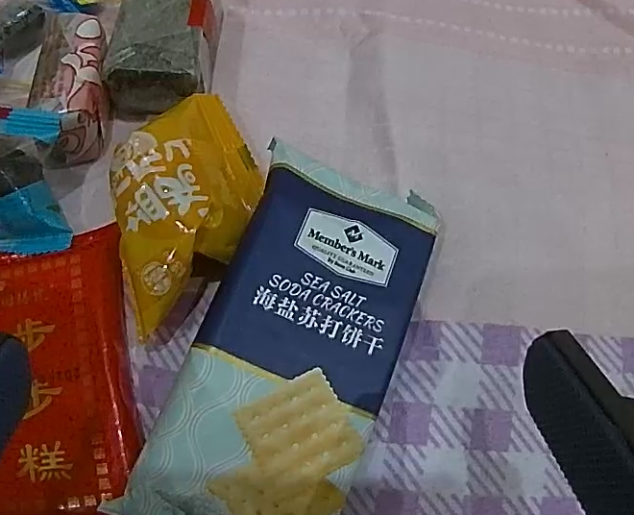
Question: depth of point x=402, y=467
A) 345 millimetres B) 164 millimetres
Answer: B)

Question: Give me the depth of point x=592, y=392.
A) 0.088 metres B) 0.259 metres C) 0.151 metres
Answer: A)

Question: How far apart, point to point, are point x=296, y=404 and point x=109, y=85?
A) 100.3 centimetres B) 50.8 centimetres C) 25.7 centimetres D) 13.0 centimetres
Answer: D)

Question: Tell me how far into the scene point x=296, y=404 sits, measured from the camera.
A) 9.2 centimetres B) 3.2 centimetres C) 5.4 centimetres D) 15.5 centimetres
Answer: D)

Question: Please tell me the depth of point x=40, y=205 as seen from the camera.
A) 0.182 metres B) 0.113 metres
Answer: A)

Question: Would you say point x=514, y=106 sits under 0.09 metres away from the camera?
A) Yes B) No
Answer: B)

